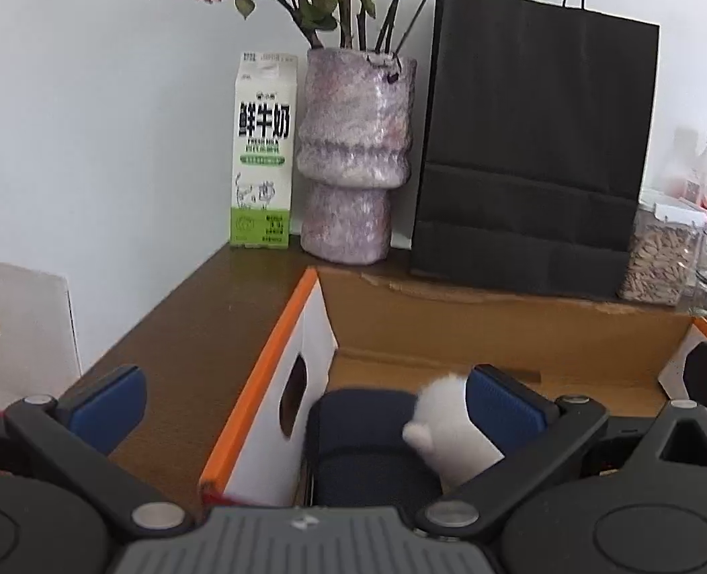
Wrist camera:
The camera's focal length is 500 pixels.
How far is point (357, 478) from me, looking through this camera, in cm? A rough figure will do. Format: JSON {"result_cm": 24}
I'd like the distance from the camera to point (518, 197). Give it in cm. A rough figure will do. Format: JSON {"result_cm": 53}
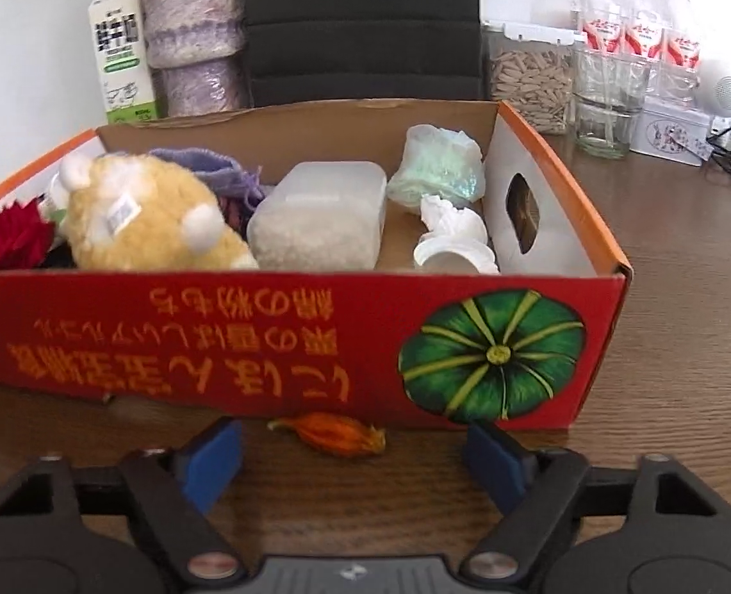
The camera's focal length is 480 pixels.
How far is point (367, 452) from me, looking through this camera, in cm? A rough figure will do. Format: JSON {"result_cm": 16}
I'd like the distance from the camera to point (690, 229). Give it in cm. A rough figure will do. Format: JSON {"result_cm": 31}
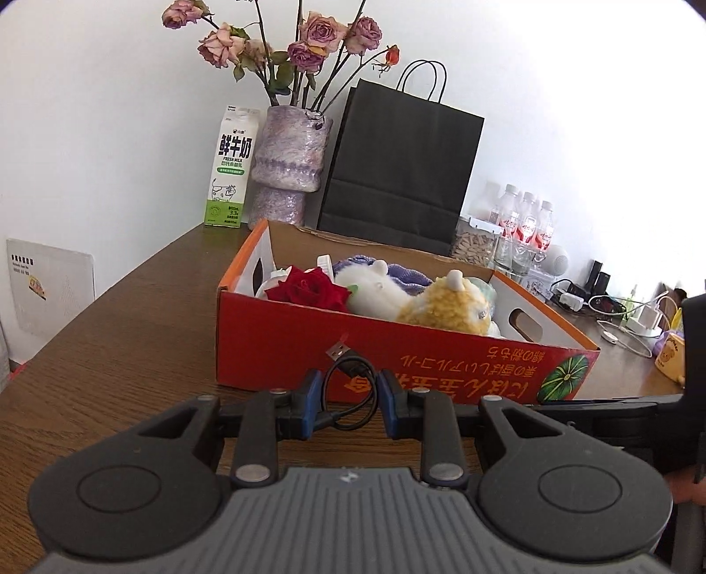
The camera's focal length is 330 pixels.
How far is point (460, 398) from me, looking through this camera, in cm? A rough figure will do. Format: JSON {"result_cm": 24}
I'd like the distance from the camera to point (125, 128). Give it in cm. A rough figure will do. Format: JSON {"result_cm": 57}
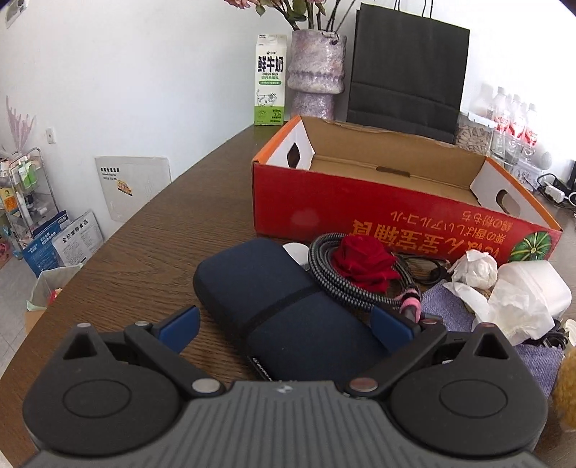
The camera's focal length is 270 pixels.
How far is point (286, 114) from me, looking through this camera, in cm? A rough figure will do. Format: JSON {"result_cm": 63}
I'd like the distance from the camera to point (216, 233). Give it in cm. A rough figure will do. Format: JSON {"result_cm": 26}
